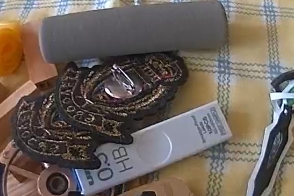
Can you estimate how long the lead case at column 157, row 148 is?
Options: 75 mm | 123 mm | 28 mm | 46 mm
75 mm
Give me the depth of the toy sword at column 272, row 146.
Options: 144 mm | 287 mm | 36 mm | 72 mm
144 mm
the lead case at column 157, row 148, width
20 mm
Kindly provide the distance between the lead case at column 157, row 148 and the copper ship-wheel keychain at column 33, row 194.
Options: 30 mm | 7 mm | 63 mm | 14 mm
63 mm
